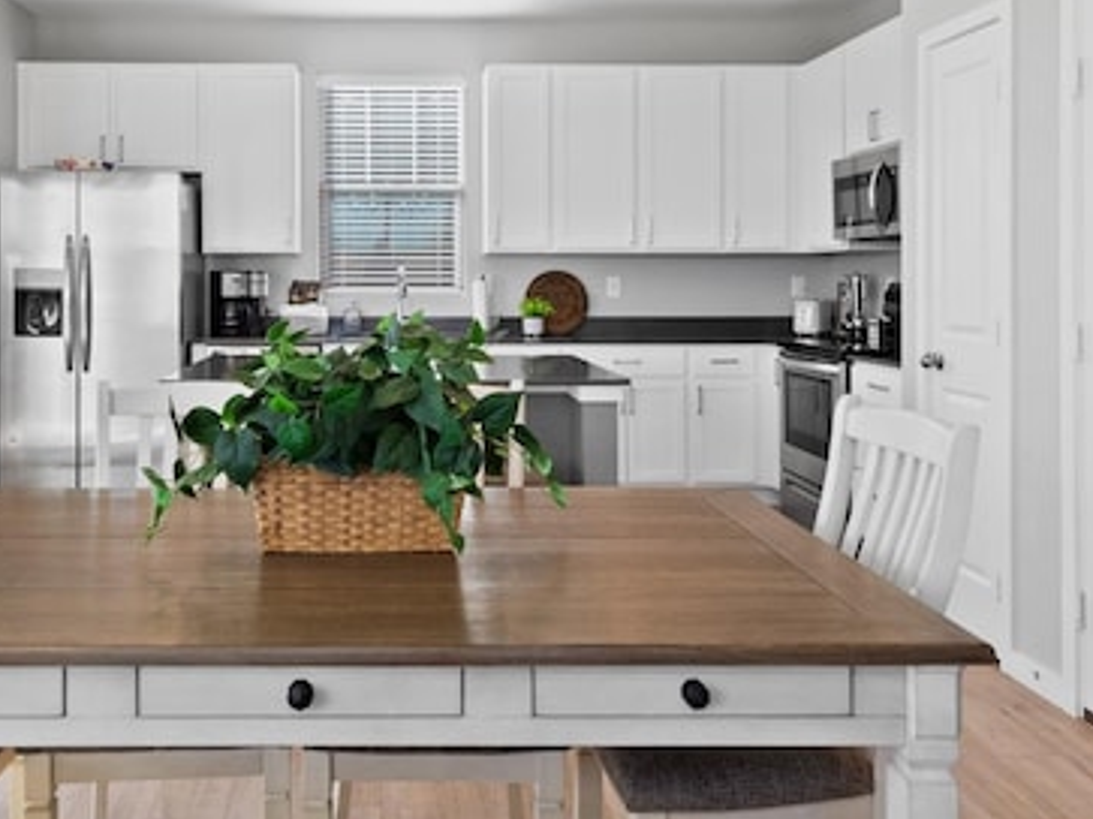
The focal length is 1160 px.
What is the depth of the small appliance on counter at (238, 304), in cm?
603.5
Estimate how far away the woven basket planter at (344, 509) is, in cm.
163.4
